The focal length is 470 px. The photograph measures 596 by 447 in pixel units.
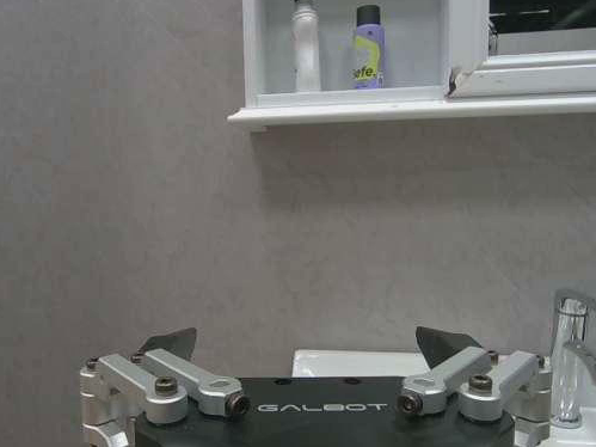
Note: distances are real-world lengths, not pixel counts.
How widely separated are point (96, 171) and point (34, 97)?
16.0 cm

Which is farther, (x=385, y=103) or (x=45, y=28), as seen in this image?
(x=45, y=28)

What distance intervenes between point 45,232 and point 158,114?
28.4 centimetres

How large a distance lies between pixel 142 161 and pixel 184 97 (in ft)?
0.407

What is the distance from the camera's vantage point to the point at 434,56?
0.726 metres

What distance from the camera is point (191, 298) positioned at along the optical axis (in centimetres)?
77.3

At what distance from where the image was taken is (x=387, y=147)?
2.346 ft

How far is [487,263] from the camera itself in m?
0.723

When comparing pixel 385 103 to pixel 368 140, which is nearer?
pixel 385 103

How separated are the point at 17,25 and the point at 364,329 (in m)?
0.749

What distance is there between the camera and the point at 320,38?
2.422 ft

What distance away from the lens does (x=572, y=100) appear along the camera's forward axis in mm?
574

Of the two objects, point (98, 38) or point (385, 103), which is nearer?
point (385, 103)

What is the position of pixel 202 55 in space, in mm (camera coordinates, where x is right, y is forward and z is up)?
(-150, 733, 263)

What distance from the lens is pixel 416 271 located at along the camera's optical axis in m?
0.734

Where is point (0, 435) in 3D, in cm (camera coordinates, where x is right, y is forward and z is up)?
(-55.3, 84.3, -39.5)

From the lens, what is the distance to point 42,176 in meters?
0.774

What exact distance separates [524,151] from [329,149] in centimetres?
28.6

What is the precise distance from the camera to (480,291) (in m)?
0.729

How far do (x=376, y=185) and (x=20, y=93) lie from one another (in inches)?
23.69

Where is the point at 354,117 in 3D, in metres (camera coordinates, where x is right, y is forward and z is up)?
(0.071, 0.604, 0.134)
